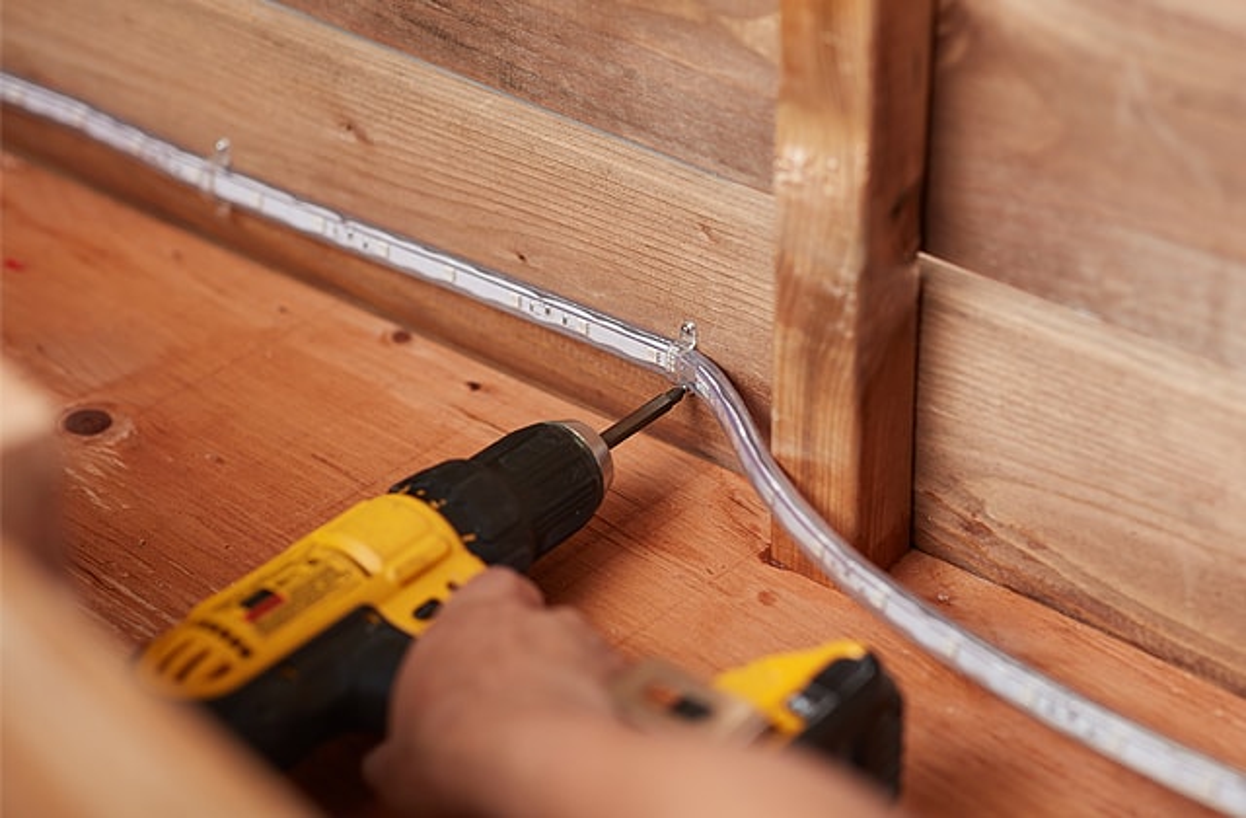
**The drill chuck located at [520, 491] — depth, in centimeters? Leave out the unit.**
80.3

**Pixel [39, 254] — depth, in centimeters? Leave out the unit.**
102.6

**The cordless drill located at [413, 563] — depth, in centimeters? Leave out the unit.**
77.2

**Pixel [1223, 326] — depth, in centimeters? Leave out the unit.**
73.1

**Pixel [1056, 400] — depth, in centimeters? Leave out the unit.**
78.0

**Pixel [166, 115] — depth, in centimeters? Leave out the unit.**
101.5

